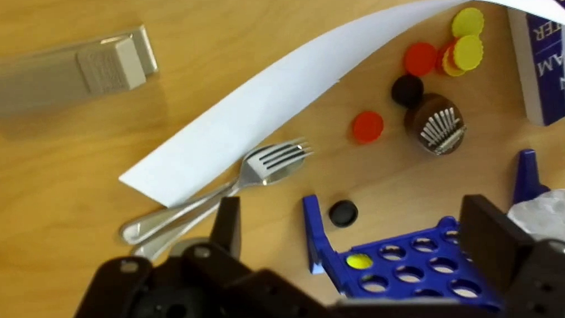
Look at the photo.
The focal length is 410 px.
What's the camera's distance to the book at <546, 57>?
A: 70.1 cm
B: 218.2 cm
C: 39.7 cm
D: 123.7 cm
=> C
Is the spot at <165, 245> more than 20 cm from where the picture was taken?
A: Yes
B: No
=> A
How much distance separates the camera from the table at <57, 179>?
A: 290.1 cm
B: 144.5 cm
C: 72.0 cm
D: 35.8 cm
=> D
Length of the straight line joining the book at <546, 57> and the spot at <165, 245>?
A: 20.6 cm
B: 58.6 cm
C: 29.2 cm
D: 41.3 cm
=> D
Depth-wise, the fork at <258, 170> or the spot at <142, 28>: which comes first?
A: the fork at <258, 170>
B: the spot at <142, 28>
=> B
